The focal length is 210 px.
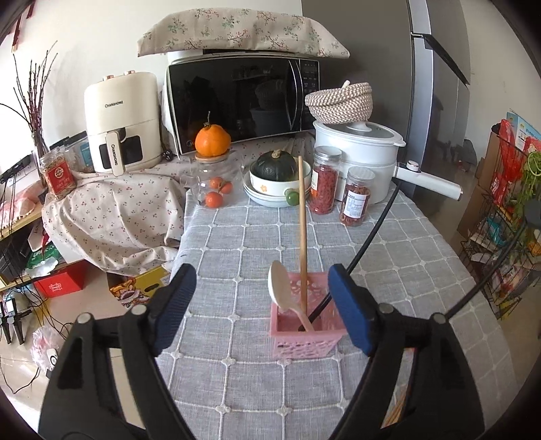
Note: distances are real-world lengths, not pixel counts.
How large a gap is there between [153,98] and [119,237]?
0.405m

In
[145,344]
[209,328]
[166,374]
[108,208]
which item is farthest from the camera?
[108,208]

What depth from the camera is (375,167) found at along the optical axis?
39.8cm

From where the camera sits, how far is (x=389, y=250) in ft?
1.150

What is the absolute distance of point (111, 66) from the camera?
462 millimetres

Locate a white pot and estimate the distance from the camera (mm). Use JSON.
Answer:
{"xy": [360, 152], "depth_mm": 386}

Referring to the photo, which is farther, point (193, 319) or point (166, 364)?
point (193, 319)

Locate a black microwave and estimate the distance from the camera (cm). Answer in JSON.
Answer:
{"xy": [243, 104], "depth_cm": 50.0}

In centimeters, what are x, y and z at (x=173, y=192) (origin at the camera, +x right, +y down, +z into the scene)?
(-23.5, -5.6, 52.0)

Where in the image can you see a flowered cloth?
(240,31)

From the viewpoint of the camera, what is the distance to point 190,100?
429 millimetres

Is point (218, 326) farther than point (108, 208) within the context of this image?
No

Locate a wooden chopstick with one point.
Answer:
(302, 233)

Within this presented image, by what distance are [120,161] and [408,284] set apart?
2.196 ft

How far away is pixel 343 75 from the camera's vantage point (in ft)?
2.024

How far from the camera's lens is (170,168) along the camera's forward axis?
52.3cm

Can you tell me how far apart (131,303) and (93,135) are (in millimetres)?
534

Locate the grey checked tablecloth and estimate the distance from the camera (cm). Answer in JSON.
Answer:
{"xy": [236, 244], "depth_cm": 39.3}

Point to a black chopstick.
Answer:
(370, 237)

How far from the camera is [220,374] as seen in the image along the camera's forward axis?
198mm

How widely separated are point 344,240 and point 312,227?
0.071m

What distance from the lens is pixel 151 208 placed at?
1.693 feet

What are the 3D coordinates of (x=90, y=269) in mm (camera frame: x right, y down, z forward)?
(-798, 262, 698)
